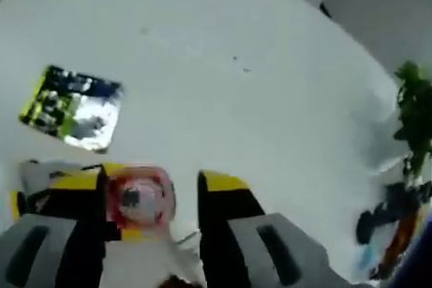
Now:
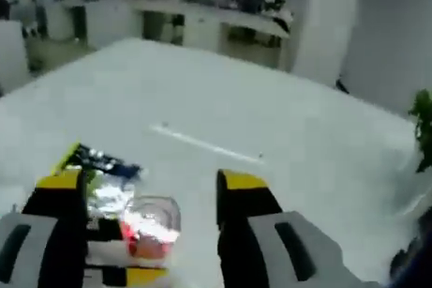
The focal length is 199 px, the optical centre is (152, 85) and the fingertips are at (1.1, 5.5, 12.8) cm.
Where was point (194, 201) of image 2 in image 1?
[178, 124]
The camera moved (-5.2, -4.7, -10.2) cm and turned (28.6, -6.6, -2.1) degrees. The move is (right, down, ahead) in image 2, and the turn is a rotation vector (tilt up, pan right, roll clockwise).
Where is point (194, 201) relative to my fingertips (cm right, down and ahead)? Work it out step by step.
Match in image 1: (178, 124)
Lens distortion: too large to triangulate
Depth ≈ 29.2 cm
Right of the camera ≈ 7.1 cm
Down from the camera ≈ 19.7 cm
From the fingertips = (right, down, depth) - fingertips = (7.1, 19.7, 29.2) - (1.1, 5.5, 12.8) = (6.0, 14.2, 16.4) cm
Between the fingers? no
